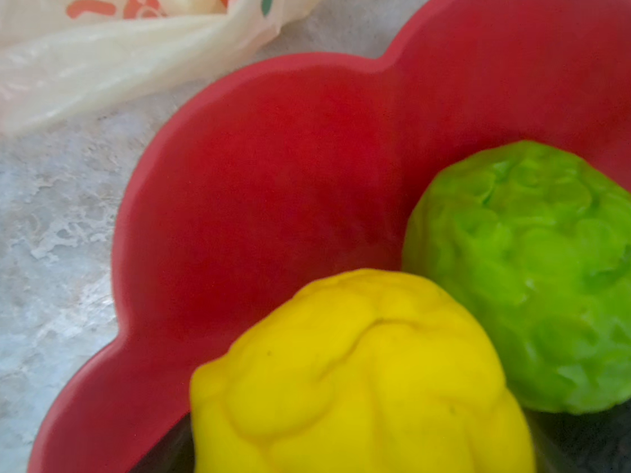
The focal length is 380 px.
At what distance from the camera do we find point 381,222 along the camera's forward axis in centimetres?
13.9

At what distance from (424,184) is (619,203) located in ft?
0.195

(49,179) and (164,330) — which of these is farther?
(49,179)

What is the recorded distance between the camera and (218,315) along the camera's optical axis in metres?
0.124

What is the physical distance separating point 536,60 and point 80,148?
0.153 m

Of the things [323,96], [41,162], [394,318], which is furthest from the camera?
[41,162]

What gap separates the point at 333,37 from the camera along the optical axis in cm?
13.7

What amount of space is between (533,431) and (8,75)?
13.1 centimetres

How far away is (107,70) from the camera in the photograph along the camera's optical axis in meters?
0.089

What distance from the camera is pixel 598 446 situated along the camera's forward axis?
110 mm

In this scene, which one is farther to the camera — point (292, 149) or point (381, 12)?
point (381, 12)

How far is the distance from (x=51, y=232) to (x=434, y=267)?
0.136 metres

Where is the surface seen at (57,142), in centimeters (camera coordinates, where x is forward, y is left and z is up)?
(14.5, 9.0, 3.2)

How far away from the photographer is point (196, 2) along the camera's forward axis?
88 mm

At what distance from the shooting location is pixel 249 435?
0.228 ft

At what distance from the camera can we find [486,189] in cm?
9.9

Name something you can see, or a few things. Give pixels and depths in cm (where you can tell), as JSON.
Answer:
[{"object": "bumpy yellow citrus", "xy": [362, 469]}, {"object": "bumpy green citrus", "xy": [544, 275], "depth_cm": 8.6}, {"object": "red flower plate", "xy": [310, 171], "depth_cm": 11.4}]

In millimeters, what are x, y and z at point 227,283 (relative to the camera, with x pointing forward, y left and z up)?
(121, 26, -13)
